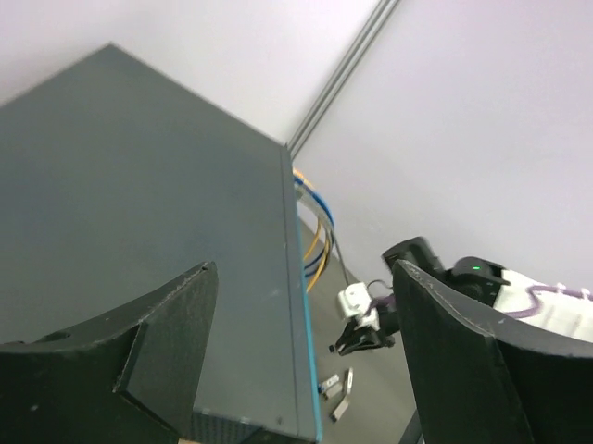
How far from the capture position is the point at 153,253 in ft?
0.885

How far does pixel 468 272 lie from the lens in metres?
0.502

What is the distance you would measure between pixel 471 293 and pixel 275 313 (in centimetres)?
32.0

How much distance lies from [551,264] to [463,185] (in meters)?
0.250

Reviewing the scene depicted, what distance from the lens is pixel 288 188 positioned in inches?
19.15

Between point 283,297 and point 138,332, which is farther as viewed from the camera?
point 283,297

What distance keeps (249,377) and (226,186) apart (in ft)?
0.712

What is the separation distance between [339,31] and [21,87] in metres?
0.643

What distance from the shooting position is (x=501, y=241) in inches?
32.27

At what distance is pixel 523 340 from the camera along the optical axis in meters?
0.068

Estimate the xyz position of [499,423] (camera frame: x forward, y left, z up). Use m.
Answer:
(0.069, -0.038, -0.039)

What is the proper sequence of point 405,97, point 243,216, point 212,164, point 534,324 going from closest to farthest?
1. point 243,216
2. point 212,164
3. point 534,324
4. point 405,97

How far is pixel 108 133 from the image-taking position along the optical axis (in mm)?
339

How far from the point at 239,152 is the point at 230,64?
29.2 cm

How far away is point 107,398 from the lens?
0.069 m

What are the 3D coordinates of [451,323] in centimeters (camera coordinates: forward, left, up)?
(8.8, -3.7, -2.5)

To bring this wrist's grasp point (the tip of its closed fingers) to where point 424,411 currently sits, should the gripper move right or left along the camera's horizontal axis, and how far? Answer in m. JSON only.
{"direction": "right", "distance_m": 0.037}

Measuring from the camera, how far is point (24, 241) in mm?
216

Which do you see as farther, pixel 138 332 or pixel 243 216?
pixel 243 216

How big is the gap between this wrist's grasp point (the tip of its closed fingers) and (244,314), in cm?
14.8

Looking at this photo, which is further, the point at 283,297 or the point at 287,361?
the point at 283,297

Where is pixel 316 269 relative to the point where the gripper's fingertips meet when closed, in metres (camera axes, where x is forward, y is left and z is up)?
(0.543, -0.028, -0.071)

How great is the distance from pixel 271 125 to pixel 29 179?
0.725 metres

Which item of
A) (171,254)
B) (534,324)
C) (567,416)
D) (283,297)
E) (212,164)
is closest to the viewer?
(567,416)

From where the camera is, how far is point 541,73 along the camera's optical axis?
72.5 centimetres

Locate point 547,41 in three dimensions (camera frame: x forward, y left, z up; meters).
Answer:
(0.713, -0.490, 0.362)

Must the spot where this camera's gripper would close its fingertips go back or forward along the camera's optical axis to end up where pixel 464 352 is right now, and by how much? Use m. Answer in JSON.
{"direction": "back", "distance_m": 0.068}
